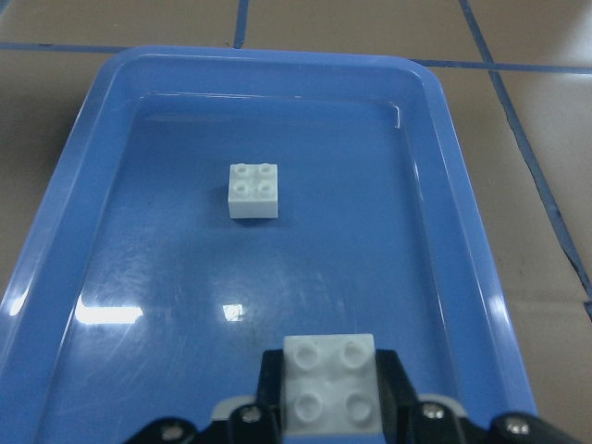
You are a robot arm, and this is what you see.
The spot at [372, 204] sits 12.0 inches from the camera.
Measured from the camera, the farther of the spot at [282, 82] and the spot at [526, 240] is the spot at [282, 82].
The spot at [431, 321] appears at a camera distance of 10.0 inches.
